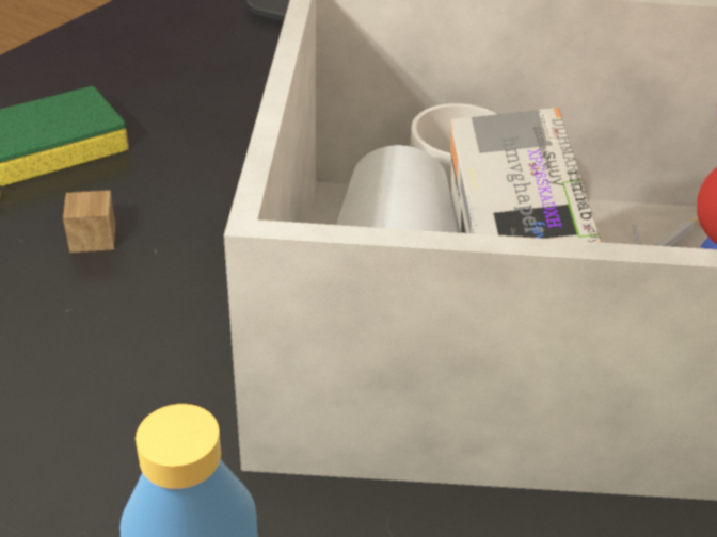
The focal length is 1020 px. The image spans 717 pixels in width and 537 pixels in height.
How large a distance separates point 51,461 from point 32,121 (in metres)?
0.329

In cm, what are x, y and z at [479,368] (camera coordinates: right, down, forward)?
(6.2, 5.1, 51.8)

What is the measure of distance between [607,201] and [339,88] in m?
0.229

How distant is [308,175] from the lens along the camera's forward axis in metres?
0.737

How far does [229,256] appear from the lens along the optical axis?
482 millimetres

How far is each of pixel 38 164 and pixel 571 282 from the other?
1.564ft

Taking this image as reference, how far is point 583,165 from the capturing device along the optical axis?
774 mm

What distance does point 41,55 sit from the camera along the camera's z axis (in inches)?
37.36

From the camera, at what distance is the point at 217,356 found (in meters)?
0.654

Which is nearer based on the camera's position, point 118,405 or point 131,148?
point 118,405

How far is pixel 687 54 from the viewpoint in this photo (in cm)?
70.8

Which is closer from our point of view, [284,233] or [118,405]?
[284,233]

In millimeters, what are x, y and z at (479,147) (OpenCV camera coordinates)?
(69, -69, 579)

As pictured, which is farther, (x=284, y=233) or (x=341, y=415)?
(x=341, y=415)

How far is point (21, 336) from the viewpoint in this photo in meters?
0.664

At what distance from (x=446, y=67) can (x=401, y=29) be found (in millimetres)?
44

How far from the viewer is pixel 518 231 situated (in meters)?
0.535
